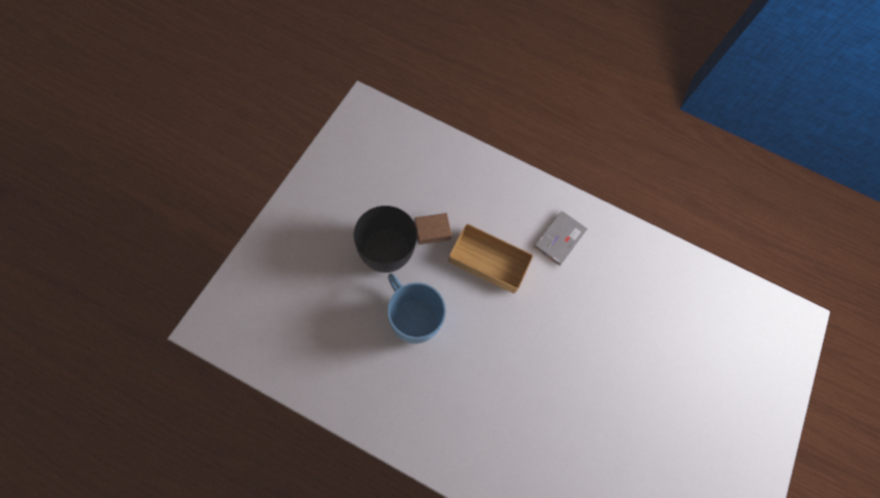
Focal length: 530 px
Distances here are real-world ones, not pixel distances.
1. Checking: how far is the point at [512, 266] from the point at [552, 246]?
Approx. 9 centimeters.
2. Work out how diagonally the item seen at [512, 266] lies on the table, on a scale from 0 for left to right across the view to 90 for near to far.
Approx. 26 degrees.
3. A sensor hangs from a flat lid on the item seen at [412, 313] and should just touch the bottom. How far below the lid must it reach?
Approx. 7 centimeters.
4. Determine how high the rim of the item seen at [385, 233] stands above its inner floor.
Approx. 8 centimeters.
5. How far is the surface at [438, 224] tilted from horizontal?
Approx. 0 degrees.
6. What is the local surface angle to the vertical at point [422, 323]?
Approx. 90 degrees.
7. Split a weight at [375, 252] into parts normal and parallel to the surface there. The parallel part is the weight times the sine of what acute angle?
Approx. 0 degrees.
